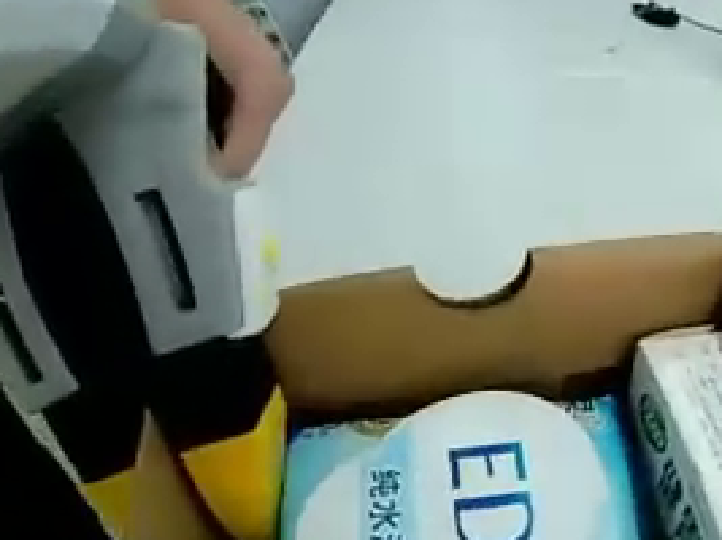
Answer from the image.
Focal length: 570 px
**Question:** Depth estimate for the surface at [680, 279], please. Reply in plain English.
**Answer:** From where the picture was taken, the surface at [680, 279] is about 13.7 centimeters away.

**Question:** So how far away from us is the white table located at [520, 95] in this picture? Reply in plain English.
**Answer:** From where the picture was taken, the white table located at [520, 95] is about 48.8 centimeters away.

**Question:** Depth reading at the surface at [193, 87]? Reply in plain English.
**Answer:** In camera coordinates, the surface at [193, 87] has a depth of 10.4 centimeters.

